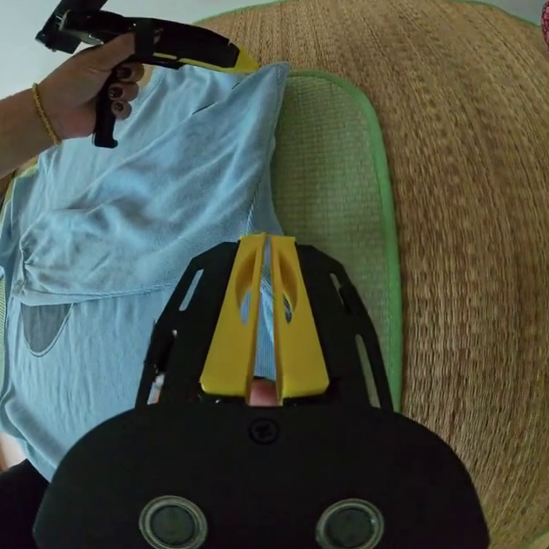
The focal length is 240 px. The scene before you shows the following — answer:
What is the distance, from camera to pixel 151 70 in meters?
0.285

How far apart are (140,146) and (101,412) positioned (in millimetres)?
317

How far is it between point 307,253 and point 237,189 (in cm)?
11.8

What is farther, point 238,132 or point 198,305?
point 238,132

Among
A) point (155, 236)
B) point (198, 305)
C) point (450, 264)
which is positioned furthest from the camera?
point (155, 236)

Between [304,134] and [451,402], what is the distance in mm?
256

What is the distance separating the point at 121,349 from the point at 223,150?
0.222 meters

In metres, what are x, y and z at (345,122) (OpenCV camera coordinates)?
(0.067, -0.138, 0.192)

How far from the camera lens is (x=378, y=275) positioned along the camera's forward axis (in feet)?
0.557

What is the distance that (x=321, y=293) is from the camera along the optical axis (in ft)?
0.288

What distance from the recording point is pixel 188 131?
0.226 metres

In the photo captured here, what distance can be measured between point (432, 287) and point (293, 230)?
0.116 meters

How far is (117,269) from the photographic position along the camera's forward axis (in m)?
0.227

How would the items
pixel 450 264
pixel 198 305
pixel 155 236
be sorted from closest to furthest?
pixel 198 305 → pixel 450 264 → pixel 155 236

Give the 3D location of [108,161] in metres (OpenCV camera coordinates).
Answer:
(-0.231, -0.150, 0.266)

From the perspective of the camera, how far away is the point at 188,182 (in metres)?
0.216

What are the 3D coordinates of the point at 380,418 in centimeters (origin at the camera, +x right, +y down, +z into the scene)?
(2.5, 3.5, 5.1)

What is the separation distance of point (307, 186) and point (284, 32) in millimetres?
262

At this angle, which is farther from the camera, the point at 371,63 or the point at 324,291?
the point at 371,63

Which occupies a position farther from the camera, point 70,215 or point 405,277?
point 70,215

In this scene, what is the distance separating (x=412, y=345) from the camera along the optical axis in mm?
158

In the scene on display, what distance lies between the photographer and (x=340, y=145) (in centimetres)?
19.0

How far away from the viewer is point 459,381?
0.143m
